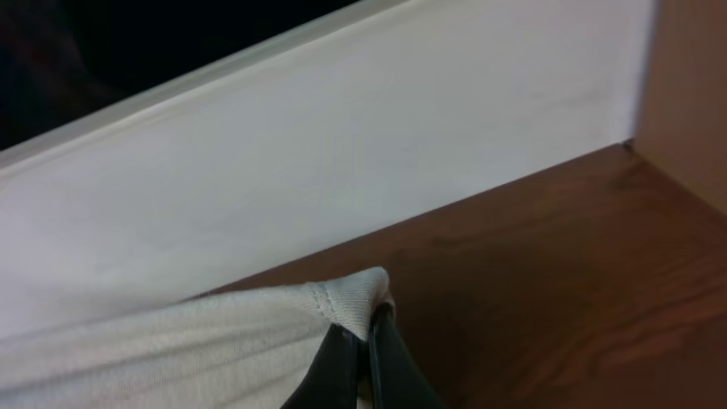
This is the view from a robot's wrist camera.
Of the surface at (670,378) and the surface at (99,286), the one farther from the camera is the surface at (99,286).
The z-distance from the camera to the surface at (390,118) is 55.8 centimeters.
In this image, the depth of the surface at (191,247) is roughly 65.6 centimeters.
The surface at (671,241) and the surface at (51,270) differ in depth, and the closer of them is the surface at (671,241).
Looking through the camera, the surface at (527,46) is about 51.8 centimeters away.
